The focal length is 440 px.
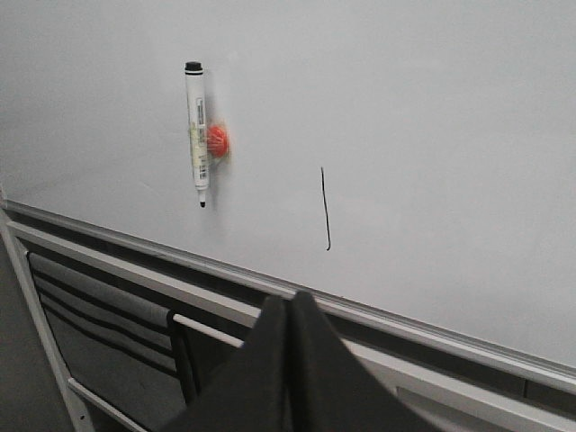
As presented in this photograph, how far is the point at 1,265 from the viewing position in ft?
2.873

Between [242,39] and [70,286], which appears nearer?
[242,39]

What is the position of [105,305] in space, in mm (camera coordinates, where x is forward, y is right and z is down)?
(688, -288, 153)

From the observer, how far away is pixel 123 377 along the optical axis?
0.753 m

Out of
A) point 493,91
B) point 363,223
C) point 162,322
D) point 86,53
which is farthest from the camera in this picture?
point 162,322

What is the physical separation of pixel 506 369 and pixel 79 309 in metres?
0.667

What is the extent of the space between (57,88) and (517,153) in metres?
0.521

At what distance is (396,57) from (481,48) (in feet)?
0.172

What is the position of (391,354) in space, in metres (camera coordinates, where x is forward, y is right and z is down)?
(0.406, 0.092, 0.135)

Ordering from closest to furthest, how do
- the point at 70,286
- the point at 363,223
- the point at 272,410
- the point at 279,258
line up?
the point at 272,410
the point at 363,223
the point at 279,258
the point at 70,286

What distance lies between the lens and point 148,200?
1.708 ft

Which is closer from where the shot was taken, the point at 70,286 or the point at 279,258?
the point at 279,258

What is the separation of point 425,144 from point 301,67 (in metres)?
0.111

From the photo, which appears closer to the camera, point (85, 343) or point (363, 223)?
point (363, 223)

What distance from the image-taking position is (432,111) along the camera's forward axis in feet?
0.962

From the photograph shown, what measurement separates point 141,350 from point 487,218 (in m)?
0.556

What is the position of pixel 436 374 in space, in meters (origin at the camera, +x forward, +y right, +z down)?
(0.378, 0.123, 0.143)

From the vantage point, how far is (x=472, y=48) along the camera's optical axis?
26.7cm

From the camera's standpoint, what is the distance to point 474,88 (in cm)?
27.4

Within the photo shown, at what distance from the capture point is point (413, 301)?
1.168 ft

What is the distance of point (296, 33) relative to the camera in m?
0.330

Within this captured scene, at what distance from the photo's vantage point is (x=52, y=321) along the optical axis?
0.860 meters

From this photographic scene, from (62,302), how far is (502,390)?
0.716 m
